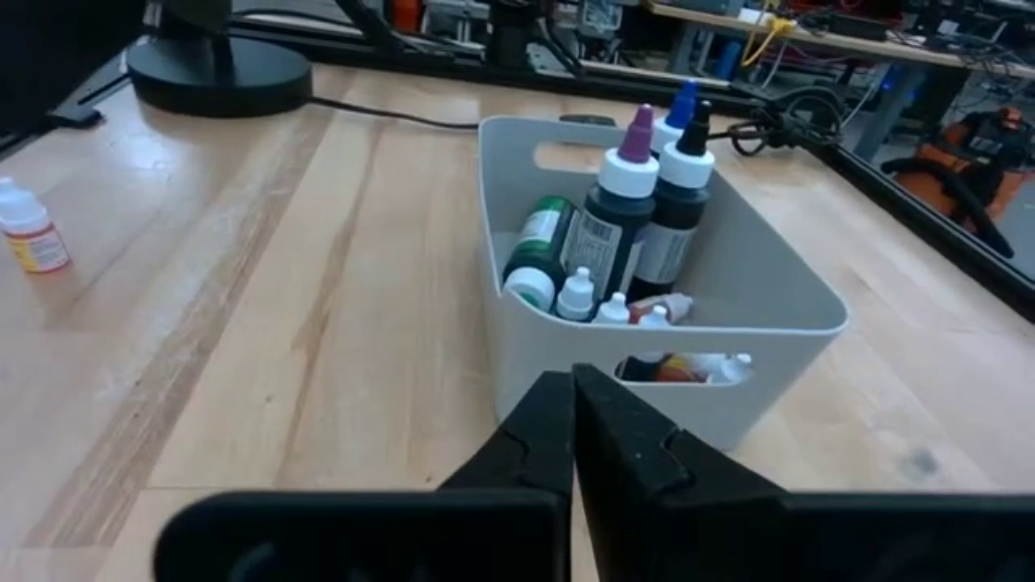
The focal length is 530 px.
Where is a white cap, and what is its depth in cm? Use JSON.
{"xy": [529, 282], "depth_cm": 27.2}
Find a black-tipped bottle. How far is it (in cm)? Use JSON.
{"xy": [688, 160], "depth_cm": 26.4}
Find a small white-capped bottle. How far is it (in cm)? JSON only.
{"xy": [34, 240], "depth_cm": 25.6}
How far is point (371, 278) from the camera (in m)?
0.31
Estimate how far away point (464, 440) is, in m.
0.23
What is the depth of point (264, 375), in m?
0.24
